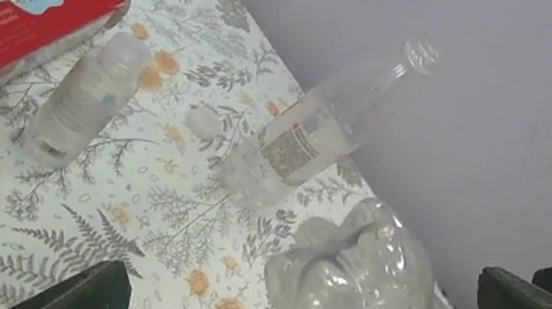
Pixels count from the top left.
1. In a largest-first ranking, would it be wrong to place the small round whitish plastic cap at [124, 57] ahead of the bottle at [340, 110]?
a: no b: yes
b
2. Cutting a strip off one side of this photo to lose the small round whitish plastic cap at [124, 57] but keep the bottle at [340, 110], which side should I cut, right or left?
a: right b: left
b
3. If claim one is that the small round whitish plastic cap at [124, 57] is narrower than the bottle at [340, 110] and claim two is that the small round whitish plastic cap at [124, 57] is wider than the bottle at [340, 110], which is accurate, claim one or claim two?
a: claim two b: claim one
b
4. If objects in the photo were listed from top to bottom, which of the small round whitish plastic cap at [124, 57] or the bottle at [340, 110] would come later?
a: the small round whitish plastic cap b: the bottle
b
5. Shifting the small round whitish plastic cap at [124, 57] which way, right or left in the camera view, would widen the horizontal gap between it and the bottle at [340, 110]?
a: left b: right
a
